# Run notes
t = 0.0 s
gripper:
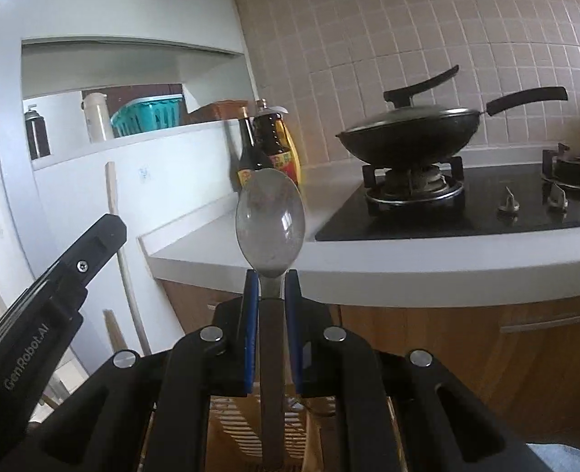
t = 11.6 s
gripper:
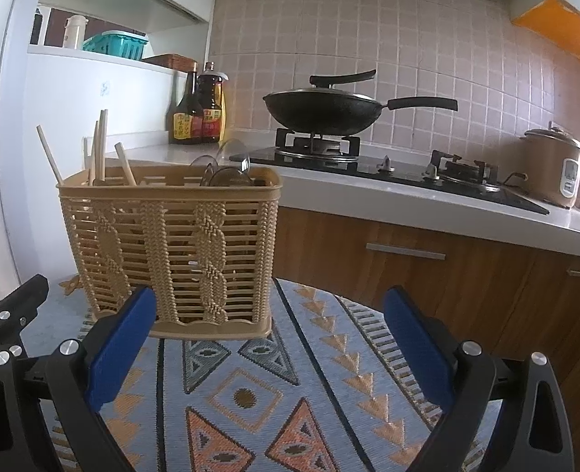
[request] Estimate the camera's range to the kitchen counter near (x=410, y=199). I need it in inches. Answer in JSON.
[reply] {"answer_in": 16.0}
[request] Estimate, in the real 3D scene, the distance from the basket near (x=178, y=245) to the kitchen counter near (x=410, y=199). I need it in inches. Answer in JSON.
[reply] {"answer_in": 13.6}
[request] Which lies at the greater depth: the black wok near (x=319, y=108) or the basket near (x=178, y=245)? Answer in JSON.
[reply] {"answer": "black wok"}
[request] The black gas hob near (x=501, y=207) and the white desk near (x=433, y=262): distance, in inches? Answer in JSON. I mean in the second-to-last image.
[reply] {"answer_in": 6.8}
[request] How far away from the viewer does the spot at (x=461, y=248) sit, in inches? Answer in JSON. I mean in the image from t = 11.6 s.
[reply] {"answer_in": 16.6}
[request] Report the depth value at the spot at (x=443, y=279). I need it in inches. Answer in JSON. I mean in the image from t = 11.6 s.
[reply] {"answer_in": 17.8}
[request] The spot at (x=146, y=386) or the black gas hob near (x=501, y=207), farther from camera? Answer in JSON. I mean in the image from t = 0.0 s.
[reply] {"answer": "black gas hob near (x=501, y=207)"}
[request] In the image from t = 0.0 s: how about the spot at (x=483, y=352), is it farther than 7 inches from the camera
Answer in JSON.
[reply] {"answer": true}
